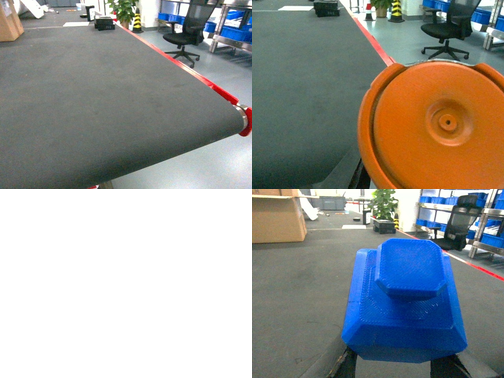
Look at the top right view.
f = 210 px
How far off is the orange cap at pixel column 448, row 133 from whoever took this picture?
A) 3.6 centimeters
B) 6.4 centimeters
B) 6.4 centimeters

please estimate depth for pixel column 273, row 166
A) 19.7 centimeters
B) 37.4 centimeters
B) 37.4 centimeters

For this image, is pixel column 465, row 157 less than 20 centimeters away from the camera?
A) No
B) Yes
B) Yes

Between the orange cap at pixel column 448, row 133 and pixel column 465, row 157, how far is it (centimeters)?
0.9 centimeters

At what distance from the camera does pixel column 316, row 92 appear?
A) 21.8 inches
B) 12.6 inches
A) 21.8 inches

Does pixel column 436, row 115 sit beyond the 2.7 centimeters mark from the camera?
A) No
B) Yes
B) Yes

